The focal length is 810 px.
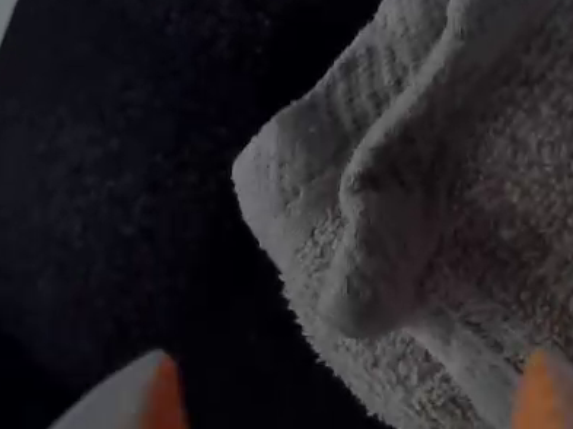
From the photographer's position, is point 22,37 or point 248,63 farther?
point 22,37

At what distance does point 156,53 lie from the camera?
290 millimetres

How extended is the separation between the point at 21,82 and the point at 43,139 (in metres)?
0.05

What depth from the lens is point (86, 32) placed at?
1.091 ft

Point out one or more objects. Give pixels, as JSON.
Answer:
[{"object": "towel", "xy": [559, 152]}]

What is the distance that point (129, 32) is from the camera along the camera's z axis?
0.31 m

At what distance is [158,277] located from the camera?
27.9 cm

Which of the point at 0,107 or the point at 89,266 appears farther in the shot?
the point at 0,107

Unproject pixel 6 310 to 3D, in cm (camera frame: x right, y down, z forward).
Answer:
(-13.9, 4.6, 37.4)

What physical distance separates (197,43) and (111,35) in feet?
0.20

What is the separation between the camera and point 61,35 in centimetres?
35.0

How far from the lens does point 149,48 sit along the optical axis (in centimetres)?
29.4

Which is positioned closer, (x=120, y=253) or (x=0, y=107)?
(x=120, y=253)

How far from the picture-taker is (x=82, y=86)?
330mm

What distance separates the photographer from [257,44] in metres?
0.25

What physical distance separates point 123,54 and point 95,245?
3.00 inches

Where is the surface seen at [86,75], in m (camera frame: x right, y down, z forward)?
(-0.085, -0.059, 0.328)

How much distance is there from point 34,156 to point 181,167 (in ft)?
0.39
